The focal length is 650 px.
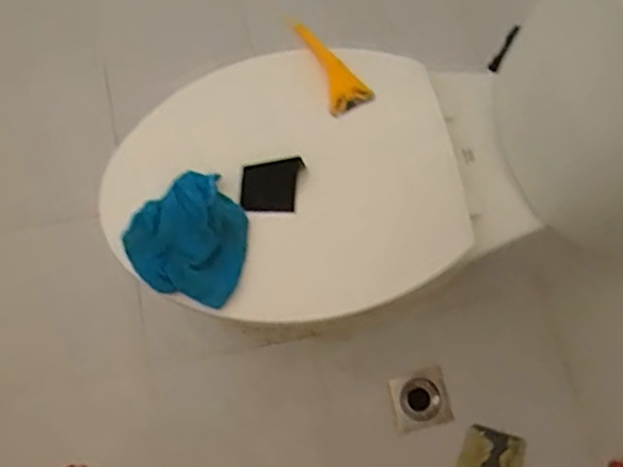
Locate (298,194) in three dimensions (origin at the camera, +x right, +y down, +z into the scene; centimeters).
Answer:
(-1.6, -4.8, 80.2)

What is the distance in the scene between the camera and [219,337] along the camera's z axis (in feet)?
3.81

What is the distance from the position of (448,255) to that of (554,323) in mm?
482

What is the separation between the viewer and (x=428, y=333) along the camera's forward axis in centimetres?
120.3

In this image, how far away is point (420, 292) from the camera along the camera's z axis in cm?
119.1

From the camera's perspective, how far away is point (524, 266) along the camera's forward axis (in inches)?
45.82

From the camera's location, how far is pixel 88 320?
117.5cm

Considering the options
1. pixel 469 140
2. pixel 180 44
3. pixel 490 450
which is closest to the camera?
pixel 469 140

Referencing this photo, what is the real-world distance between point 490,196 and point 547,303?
0.39 meters

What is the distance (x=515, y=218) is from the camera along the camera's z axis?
0.86 metres

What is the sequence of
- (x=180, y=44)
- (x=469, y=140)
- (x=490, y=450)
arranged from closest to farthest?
(x=469, y=140)
(x=490, y=450)
(x=180, y=44)

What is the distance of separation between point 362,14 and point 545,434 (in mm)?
1066

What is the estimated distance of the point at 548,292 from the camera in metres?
1.17

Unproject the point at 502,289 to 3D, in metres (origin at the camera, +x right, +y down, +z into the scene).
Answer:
(0.347, 0.102, 1.180)

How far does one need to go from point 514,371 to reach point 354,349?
29.7cm

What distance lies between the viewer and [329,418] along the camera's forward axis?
1162mm

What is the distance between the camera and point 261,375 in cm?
116.4

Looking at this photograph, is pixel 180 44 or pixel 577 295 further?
pixel 180 44

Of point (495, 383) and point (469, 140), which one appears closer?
point (469, 140)

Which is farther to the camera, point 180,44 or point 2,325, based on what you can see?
point 180,44

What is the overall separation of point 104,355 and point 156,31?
856mm

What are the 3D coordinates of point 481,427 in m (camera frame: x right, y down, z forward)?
(0.300, 0.342, 1.148)

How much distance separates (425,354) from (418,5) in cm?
88.5
